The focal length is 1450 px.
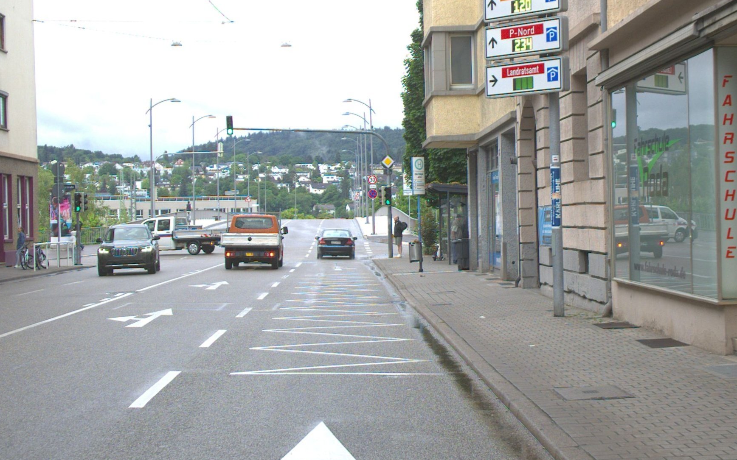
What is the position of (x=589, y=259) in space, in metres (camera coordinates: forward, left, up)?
(23.05, -3.50, -0.46)

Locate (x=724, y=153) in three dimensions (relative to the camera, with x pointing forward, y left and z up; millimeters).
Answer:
(14612, -3568, 762)

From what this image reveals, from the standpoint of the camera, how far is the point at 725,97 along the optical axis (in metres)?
14.3

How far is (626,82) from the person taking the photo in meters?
18.5

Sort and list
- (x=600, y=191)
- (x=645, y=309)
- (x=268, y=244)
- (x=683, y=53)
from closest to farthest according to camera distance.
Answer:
1. (x=683, y=53)
2. (x=645, y=309)
3. (x=600, y=191)
4. (x=268, y=244)

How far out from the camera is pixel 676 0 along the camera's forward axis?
55.1 feet

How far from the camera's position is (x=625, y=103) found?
19.8m

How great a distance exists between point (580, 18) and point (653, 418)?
13.7 meters

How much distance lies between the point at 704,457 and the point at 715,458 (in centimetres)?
7

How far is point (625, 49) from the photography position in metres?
19.7

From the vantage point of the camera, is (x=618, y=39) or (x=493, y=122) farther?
(x=493, y=122)

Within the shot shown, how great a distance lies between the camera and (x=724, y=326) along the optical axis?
14.9 metres

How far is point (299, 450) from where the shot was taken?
10524 millimetres

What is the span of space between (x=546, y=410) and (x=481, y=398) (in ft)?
5.08

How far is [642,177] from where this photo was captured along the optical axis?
21052 millimetres

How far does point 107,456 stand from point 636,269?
10.5 m

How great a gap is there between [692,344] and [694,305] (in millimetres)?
457

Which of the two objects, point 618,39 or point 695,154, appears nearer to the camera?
point 695,154

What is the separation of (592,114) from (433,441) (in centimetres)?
1323

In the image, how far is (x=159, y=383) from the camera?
47.7ft

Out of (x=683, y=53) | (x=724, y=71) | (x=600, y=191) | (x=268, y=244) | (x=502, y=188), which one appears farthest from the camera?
(x=268, y=244)

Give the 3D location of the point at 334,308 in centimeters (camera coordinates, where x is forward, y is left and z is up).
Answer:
(2731, 65, -146)

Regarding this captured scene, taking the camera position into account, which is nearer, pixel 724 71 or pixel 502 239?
pixel 724 71
